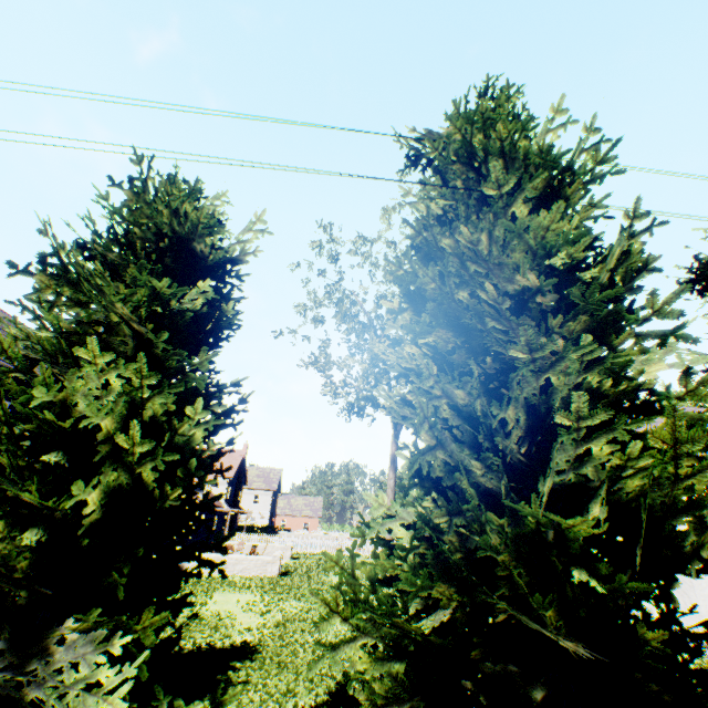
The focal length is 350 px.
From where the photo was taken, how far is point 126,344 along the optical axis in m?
4.43

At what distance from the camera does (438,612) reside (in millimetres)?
3670

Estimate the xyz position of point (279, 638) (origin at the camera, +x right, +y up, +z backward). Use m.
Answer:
(-2.17, -8.27, -10.28)

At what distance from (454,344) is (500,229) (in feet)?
6.20

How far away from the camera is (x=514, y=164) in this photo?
5.27m

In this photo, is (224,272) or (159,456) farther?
(224,272)

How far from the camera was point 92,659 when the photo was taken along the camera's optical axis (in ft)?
9.14

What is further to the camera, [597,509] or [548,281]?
[548,281]

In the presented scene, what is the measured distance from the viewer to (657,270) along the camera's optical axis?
4699 mm

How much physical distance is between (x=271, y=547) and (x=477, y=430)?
90.6 ft

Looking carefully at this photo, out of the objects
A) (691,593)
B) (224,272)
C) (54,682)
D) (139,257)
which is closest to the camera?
(54,682)

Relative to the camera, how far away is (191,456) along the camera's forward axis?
4.08 metres

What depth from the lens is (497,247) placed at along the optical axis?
5.02m

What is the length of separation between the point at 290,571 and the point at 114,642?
62.5 feet

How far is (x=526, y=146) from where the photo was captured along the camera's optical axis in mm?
5145

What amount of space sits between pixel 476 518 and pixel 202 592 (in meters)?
14.5

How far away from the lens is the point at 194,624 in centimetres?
1080

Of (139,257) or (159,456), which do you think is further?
(139,257)

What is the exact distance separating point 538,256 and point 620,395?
1.86 meters

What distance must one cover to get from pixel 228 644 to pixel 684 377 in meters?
12.3

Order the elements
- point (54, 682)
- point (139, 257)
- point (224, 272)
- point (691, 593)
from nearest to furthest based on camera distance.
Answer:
point (54, 682), point (139, 257), point (224, 272), point (691, 593)

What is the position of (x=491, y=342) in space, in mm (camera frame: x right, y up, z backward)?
(1672, 141, -4297)

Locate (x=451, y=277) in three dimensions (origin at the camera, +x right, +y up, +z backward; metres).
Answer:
(1.09, 0.86, -3.95)
